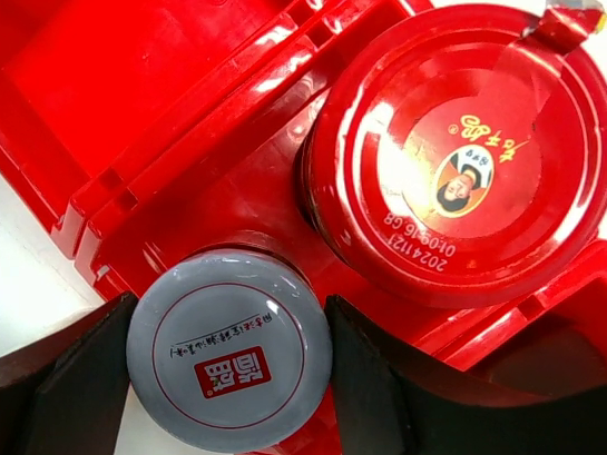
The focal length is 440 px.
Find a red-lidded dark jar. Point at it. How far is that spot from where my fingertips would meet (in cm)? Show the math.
Where the fingertips would meet: pixel (232, 304), depth ≈ 14.9 cm
Red-lidded dark jar: pixel (454, 176), depth ≈ 9.1 cm
Ahead = object depth − fingertip depth = 9.1 − 14.9 = -5.8 cm
Right of the fingertips ≈ 4.9 cm
Down from the fingertips ≈ -3.3 cm
Total distance = √(ahead² + right² + down²) = √((-5.8)² + 4.9² + (-3.3)²) = 8.3 cm
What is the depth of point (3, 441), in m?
0.063
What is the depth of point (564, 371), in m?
0.177
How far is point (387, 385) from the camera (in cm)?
7.7
